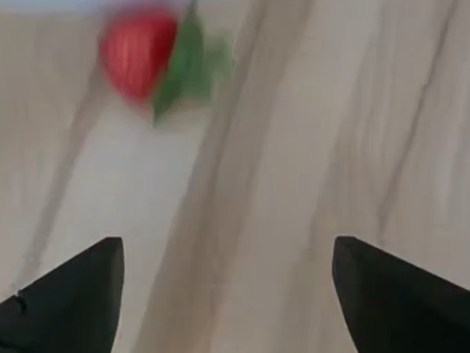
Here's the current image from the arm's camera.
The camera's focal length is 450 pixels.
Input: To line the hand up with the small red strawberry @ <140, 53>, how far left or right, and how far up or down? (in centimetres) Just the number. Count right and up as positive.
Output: -3, 5
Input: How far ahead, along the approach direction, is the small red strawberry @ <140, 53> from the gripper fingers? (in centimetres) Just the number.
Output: 6
